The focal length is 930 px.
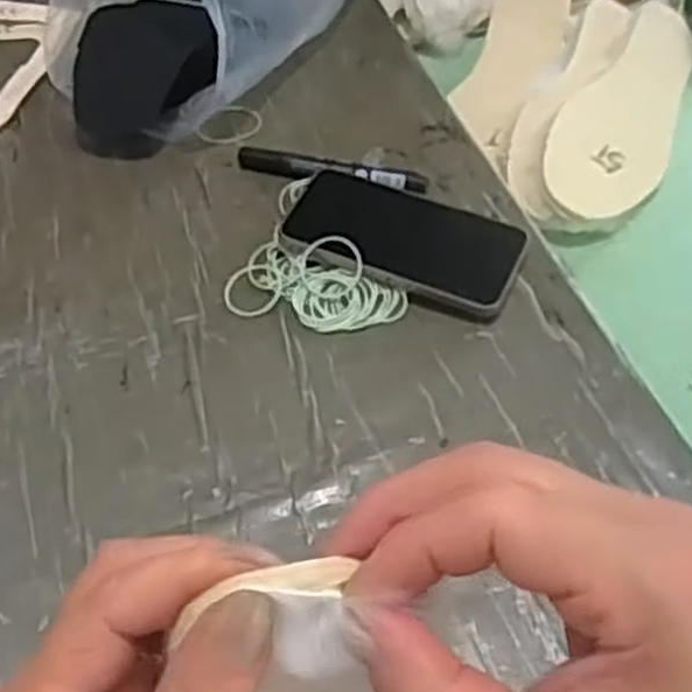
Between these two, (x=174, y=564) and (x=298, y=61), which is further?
(x=298, y=61)

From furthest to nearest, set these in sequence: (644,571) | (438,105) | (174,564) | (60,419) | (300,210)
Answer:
1. (438,105)
2. (300,210)
3. (60,419)
4. (174,564)
5. (644,571)

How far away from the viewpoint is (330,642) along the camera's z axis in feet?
0.716

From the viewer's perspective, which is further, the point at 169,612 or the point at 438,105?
the point at 438,105

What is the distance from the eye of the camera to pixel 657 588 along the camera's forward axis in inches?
7.90

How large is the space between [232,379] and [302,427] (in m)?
0.058

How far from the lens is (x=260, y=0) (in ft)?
2.302

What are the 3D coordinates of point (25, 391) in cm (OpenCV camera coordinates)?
(-20.9, 3.0, 59.2)

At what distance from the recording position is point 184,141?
0.720 metres

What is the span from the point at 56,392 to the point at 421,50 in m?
0.463

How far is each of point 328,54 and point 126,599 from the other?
2.111ft

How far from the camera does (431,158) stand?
0.701 metres

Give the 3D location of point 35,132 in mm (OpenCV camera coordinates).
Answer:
(-256, -176, 741)

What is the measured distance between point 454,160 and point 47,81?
1.159ft

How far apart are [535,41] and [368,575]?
0.681 metres

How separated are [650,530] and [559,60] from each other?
648 millimetres

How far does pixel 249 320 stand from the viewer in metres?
0.622

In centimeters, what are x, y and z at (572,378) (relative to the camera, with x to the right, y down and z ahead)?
(13.5, 1.9, 58.4)

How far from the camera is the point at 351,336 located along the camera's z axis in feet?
2.006

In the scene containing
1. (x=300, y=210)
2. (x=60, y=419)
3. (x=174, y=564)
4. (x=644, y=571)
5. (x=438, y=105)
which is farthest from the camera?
(x=438, y=105)

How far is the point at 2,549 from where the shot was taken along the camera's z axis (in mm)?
529

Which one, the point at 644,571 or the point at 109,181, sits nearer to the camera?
the point at 644,571

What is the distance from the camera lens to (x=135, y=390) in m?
0.592
